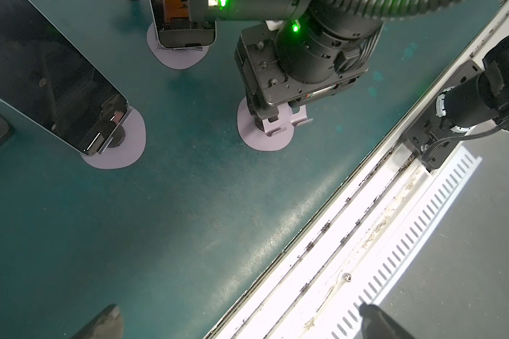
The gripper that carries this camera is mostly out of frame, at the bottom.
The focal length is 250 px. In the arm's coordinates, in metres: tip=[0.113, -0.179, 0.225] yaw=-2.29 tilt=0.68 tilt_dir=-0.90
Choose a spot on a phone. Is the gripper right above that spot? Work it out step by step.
Phone: pixel (180, 33)
Where the gripper would land: (212, 262)
Error right in the image ≈ -0.044 m
Error up in the image ≈ 0.251 m
Image right, in the arm's axes = (cos(yaw), sin(yaw)) = (cos(-2.29), sin(-2.29)) = (-0.659, -0.752)
Image up, in the arm's axes = (-sin(yaw), cos(yaw)) = (0.752, -0.659)
Move = error right * image right + error up * image up = -0.044 * (-0.659, -0.752) + 0.251 * (0.752, -0.659) = (0.218, -0.132) m
New position = tip + move = (0.113, -0.179) + (0.218, -0.132) = (0.331, -0.311) m
Distance to move = sqrt(0.218^2 + (-0.132)^2) = 0.255 m
Lined up (within 0.02 m)? 0.255 >= 0.02, so no
